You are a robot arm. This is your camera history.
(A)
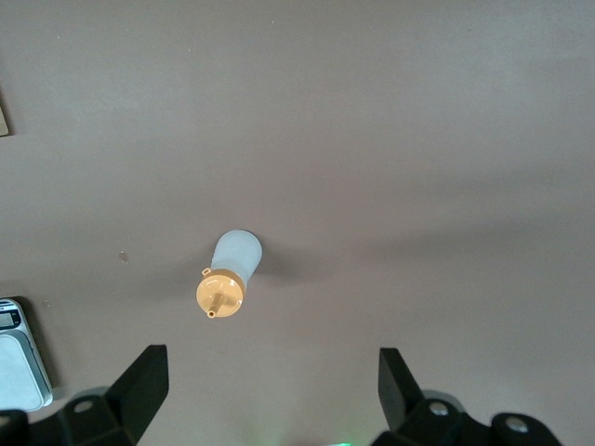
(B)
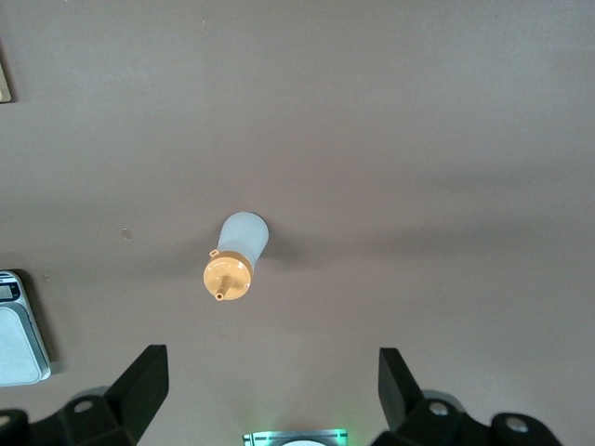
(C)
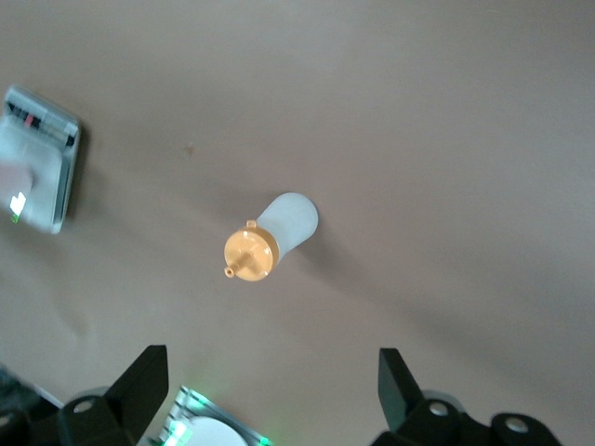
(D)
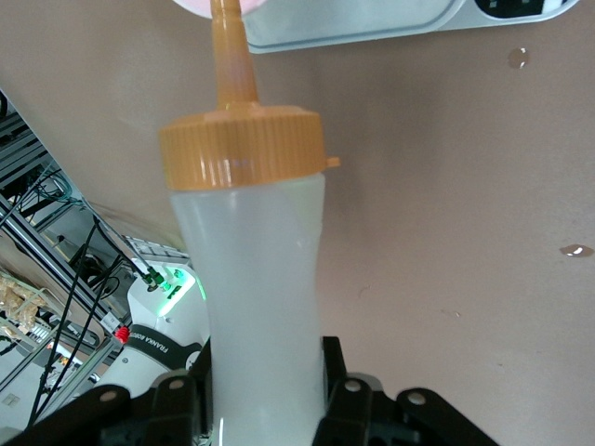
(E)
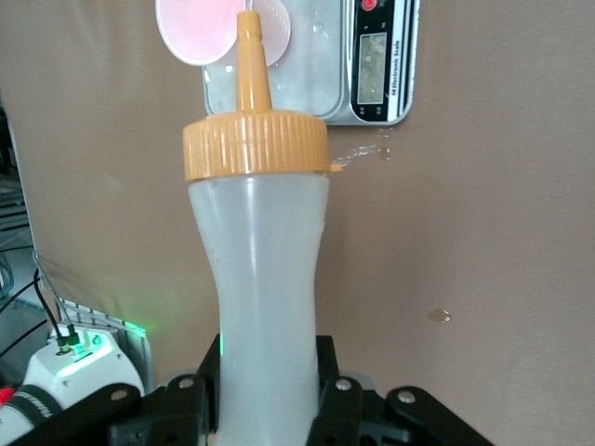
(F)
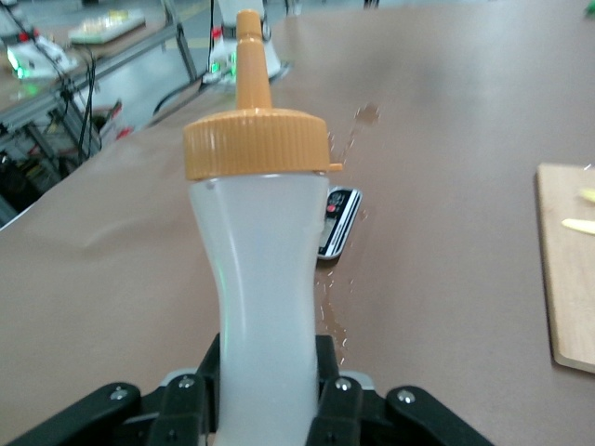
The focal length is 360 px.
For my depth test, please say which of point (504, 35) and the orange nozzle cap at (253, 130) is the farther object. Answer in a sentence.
Point (504, 35), it's more distant.

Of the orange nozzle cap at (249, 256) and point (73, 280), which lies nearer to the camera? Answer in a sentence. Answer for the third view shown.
I'd say the orange nozzle cap at (249, 256).

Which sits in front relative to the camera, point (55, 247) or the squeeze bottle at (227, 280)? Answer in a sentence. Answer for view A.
That would be the squeeze bottle at (227, 280).

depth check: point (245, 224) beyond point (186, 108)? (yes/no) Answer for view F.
no

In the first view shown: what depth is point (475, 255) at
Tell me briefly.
Approximately 56.5 cm.

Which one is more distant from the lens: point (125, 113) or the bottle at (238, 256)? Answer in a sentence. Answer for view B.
Point (125, 113) is farther.

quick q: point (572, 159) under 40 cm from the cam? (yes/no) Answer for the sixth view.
no

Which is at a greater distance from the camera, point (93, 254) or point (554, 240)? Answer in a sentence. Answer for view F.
I'd go with point (93, 254).

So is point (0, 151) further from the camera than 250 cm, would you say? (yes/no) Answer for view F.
no

